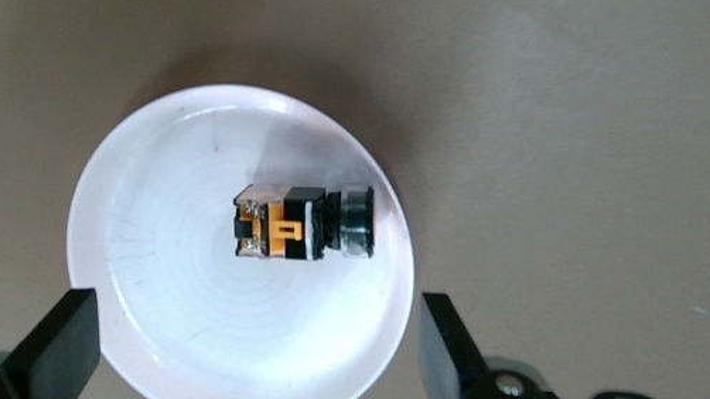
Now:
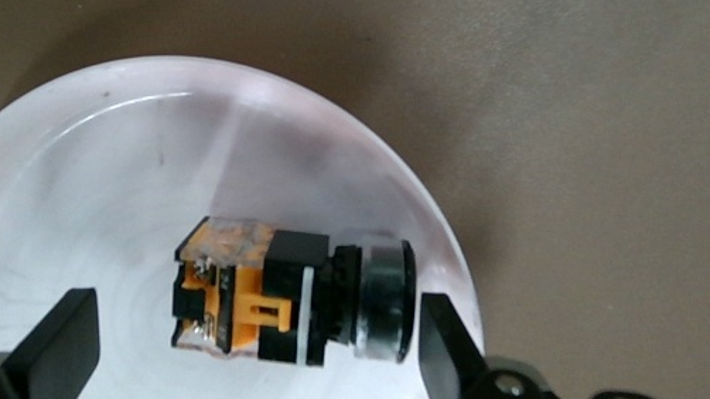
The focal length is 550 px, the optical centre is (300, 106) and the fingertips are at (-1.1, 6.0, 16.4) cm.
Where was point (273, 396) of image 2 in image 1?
[297, 282]
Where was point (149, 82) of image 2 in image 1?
[208, 101]
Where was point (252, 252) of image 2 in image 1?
[278, 198]
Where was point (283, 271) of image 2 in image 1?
[294, 204]
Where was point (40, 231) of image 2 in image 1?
[144, 195]
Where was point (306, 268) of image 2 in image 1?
[307, 201]
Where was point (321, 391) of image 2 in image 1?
[326, 277]
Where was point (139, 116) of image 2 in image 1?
[202, 122]
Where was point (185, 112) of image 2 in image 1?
[231, 118]
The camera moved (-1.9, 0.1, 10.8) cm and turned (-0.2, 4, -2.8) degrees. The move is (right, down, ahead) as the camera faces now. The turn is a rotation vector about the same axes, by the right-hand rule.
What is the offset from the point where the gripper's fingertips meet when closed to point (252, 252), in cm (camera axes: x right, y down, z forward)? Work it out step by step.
In image 1: (278, 198)
Lens distortion: small
Corrected for the turn = (278, 198) rotated by (0.2, -4, 2.8) degrees = (235, 194)
Shift in y = 194 - 252 = -58 px
Pixels from centre = 194 - 106 = 88 px
Depth = (focal length × move down - pixels from centre × move ahead) / shift = (550 × 0.1 - 88 × 10.8) / (-58) = (55 - 950.4) / (-58) = -895.4 / (-58) = 15.4 cm
Right of the camera = (x - centre x) × depth / focal length = (252 - 300) × 15.4 / 550 = -1.3 cm
Down from the camera = (y - centre y) × depth / focal length = (252 - 106) × 15.4 / 550 = 4.1 cm
Offset = (right, down, depth) - fingertips = (-1.3, 4.1, 15.4) - (-1.1, 6.0, 16.4) = (-0.2, -1.9, -1.0) cm
Between the fingers? no
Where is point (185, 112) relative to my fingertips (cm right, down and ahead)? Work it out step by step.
In image 1: (231, 118)
Lens distortion: small
Corrected for the turn = (231, 118) rotated by (0.2, -4, 2.8) degrees = (191, 112)
Shift in x = 191 - 185 = 6 px, too small to triangulate
Depth ≈ 18.0 cm
Right of the camera = (x - centre x) × depth / focal length = (185 - 300) × 18.0 / 550 = -3.8 cm
Down from the camera = (y - centre y) × depth / focal length = (112 - 106) × 18.0 / 550 = 0.2 cm
Offset = (right, down, depth) - fingertips = (-3.8, 0.2, 18.0) - (-1.1, 6.0, 16.4) = (-2.7, -5.8, 1.6) cm
Between the fingers? no
